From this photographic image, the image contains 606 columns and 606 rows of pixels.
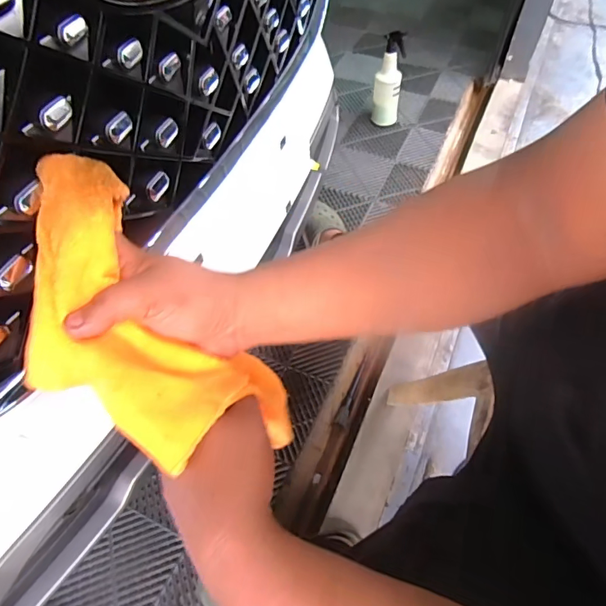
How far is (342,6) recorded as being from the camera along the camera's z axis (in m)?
2.066

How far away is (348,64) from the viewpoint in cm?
180.3

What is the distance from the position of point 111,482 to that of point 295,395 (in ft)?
1.540

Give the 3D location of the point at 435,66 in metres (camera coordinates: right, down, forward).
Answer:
(0.546, -0.975, 1.820)

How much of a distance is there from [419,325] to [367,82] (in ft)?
5.468

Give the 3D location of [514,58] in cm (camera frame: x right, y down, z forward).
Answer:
(80.6, -93.3, 168.6)

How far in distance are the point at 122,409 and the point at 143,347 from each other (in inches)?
1.79

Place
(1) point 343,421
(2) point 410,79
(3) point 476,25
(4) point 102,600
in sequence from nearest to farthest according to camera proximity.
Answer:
(4) point 102,600
(1) point 343,421
(2) point 410,79
(3) point 476,25

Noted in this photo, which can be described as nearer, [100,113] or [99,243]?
[99,243]

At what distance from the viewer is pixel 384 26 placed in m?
2.051

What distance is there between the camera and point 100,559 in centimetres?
78.4

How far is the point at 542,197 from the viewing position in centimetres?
29.0

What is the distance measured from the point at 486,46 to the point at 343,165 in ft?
3.579

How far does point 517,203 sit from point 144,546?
0.845m

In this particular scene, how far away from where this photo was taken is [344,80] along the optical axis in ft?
5.665

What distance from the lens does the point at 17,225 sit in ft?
0.990

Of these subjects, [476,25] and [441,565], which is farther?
[476,25]

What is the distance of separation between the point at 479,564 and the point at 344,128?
152.7cm

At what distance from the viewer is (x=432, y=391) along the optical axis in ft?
2.426

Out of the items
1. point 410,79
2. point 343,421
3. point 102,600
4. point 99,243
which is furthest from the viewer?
point 410,79

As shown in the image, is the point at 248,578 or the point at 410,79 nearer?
the point at 248,578

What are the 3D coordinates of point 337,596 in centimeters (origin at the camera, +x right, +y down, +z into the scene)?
(2.0, 17.3, 26.1)

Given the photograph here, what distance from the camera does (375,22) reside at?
2060 millimetres
